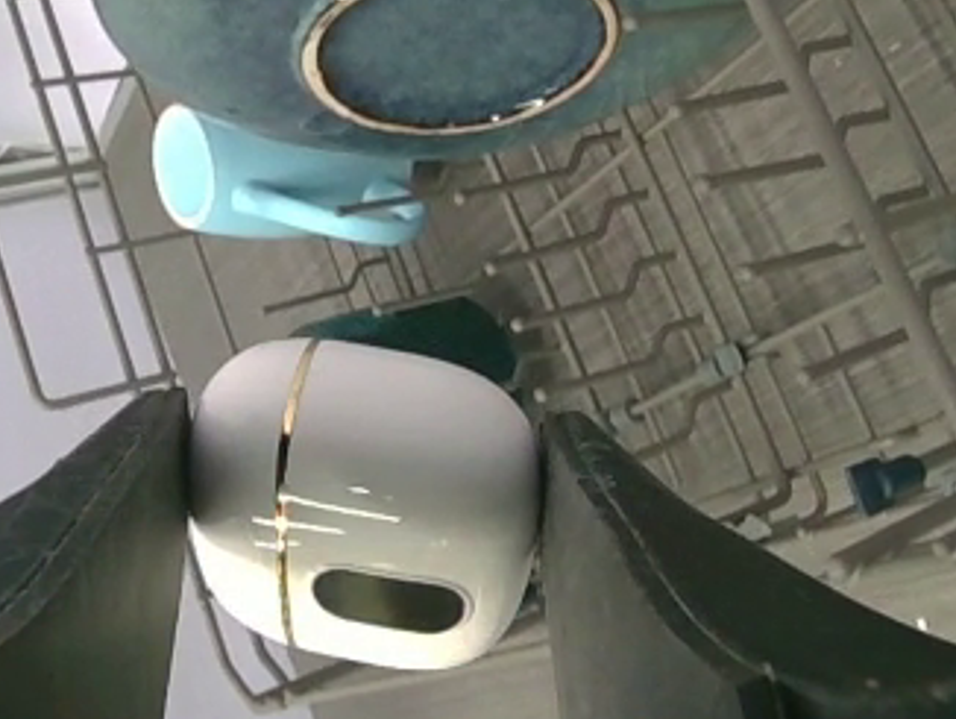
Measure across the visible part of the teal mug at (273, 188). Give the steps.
Physical size ≈ 12.9 cm
Edges: (154, 160), (422, 224)
Size in the image = √((422 − 154)² + (224 − 160)²) = 276 px
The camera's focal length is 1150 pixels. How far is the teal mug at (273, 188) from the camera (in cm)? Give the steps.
Depth = focal length × physical size / size in the image = 1150 × 12.9 / 276 = 53.8 cm
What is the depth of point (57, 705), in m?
0.08
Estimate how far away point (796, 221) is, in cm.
41.6
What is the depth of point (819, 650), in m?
0.07
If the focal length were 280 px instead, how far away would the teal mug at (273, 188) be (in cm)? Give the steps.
Depth = focal length × physical size / size in the image = 280 × 12.9 / 276 = 13.1 cm
